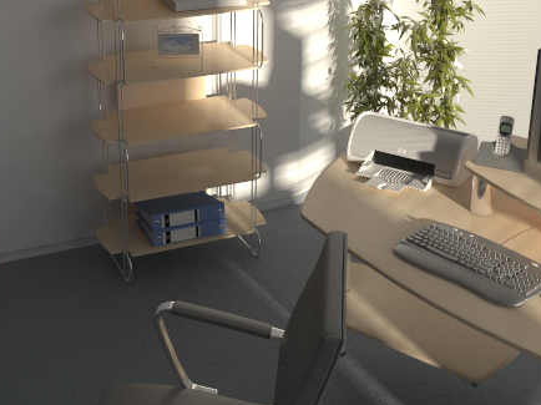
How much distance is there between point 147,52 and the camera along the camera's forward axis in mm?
4567

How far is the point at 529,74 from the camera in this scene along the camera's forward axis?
5.20 m

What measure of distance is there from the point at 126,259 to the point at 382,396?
139cm

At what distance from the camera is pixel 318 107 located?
5.24 m

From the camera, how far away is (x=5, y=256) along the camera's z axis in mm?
4774

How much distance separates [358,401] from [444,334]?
1.31ft

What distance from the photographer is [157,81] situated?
14.0 ft

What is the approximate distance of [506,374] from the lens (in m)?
4.09

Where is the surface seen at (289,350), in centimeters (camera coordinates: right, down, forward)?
(5, 37, 277)

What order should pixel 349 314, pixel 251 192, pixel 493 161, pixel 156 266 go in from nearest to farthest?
pixel 493 161
pixel 349 314
pixel 156 266
pixel 251 192

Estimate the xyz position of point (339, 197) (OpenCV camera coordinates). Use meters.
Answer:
(0.23, -0.02, 3.72)

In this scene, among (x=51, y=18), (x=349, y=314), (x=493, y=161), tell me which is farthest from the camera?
(x=51, y=18)

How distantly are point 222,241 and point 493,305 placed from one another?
203 cm

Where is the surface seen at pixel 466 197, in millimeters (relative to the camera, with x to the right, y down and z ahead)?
(666, -17, 3738)

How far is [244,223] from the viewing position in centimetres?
483

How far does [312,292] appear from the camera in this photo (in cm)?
278

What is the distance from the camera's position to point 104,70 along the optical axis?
14.3ft

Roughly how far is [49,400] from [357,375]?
1094mm

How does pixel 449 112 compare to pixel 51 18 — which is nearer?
pixel 51 18

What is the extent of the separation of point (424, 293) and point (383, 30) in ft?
7.37

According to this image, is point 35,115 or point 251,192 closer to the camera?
point 35,115

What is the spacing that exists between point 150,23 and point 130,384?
1.97 m

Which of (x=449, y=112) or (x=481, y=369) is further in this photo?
(x=449, y=112)
